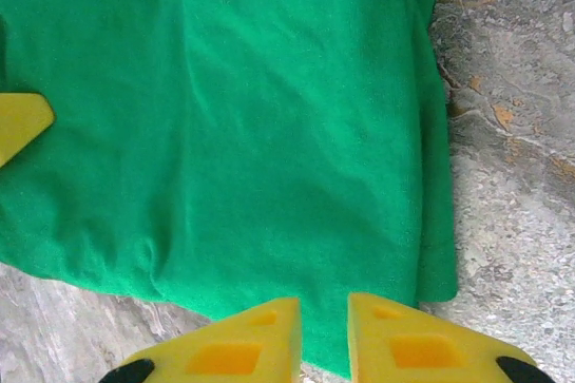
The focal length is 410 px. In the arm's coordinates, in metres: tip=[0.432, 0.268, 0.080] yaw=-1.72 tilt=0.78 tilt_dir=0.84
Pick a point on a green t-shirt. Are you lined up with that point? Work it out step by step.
Green t-shirt: at (214, 95)
Going straight down, the gripper lands at: (417, 264)
Error right in the picture ≈ -0.082 m
Error up in the picture ≈ 0.059 m
Picture right, in the arm's axes = (cos(yaw), sin(yaw)) = (cos(-1.72), sin(-1.72)) = (-0.149, -0.989)
Picture up, in the arm's axes = (-sin(yaw), cos(yaw)) = (0.989, -0.149)
Move = error right × picture right + error up × picture up = -0.082 × (-0.149, -0.989) + 0.059 × (0.989, -0.149) = (0.071, 0.072) m
Target = tip + move = (0.432, 0.268) + (0.071, 0.072) = (0.503, 0.340) m
Length of the move = √(0.071² + 0.072²) = 0.101 m
Lined up (within 0.02 m)? 0.101 ≥ 0.02, so no
